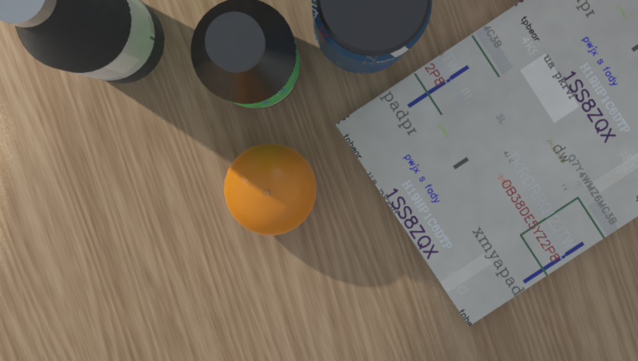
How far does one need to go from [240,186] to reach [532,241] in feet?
0.676

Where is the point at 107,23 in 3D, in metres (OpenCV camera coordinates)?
(-0.113, -0.084, 0.506)

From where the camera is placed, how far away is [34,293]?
2.184ft

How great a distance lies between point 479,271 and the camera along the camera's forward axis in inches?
25.76

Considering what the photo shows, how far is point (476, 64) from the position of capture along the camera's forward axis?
647 mm

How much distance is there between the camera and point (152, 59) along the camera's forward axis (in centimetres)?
63.2

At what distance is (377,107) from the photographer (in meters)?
0.649

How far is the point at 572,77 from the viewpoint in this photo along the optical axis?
64.8 cm

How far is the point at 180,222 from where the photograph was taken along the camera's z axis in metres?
0.663

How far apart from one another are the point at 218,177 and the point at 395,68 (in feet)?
0.474

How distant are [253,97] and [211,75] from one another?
0.028 metres

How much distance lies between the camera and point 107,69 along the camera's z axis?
1.825 feet

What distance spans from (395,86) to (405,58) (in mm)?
24

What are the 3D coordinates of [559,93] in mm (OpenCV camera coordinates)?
(164, -59, 648)

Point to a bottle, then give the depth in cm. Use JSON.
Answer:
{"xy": [246, 53], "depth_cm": 48.1}
